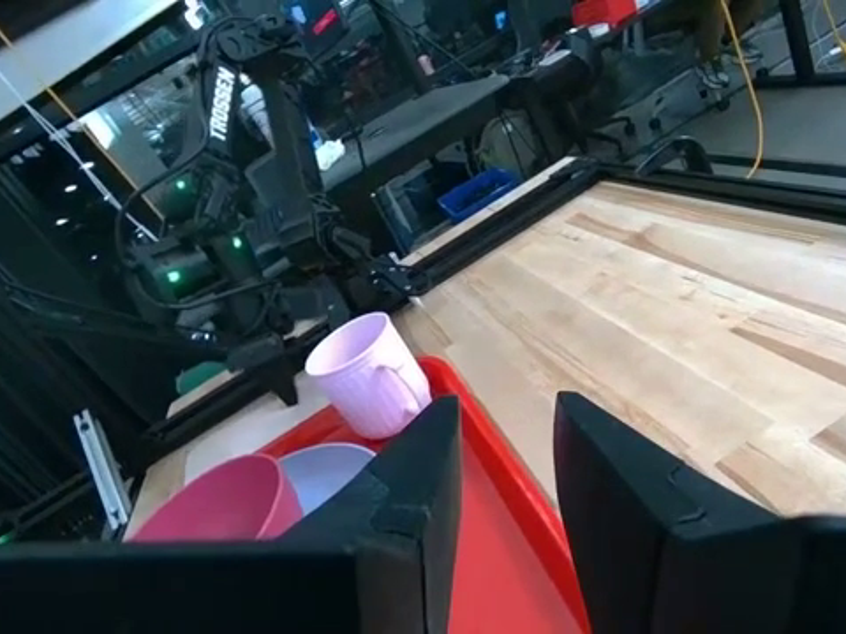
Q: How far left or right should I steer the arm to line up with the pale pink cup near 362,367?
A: Roughly 3.3 inches to the left.
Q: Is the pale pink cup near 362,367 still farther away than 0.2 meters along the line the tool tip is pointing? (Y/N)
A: Y.
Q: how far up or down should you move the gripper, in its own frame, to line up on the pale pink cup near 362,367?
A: It's 5.7 inches down in the gripper's frame.
